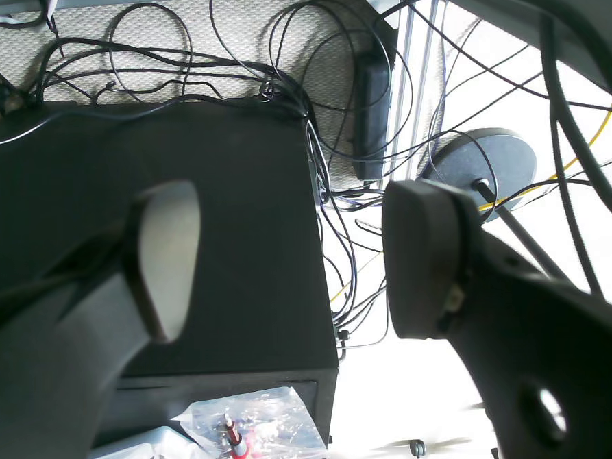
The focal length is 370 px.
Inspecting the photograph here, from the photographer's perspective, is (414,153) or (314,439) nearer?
(314,439)

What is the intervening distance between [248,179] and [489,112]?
15.60 inches

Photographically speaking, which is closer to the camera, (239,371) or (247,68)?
(239,371)

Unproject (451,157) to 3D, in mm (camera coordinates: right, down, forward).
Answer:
(236, -116, 608)

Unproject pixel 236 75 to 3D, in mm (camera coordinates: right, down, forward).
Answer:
(-95, -213, 510)

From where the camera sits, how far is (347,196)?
61.6cm

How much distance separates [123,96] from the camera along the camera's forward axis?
1.700ft

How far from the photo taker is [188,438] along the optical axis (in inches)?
11.83

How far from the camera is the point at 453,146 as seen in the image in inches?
23.48

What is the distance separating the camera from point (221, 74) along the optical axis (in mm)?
509

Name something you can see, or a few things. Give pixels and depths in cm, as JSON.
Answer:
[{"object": "black computer case", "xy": [238, 237], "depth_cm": 34.5}]

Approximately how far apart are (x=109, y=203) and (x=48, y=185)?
76 mm

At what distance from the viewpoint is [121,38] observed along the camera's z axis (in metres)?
0.477

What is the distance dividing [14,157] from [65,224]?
143mm

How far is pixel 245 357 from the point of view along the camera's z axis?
0.867ft

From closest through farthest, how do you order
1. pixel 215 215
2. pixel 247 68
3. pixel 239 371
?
pixel 239 371
pixel 215 215
pixel 247 68

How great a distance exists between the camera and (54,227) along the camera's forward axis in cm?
34.0

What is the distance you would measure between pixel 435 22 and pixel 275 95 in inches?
9.05
